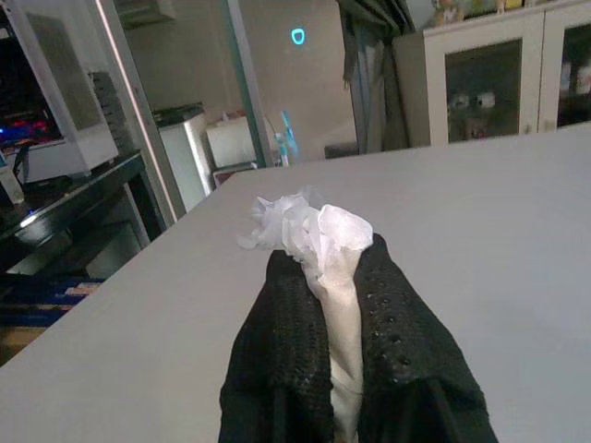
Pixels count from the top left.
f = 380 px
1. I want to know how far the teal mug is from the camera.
Not in this picture.
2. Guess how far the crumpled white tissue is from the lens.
0.081m.
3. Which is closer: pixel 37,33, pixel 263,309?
Pixel 263,309.
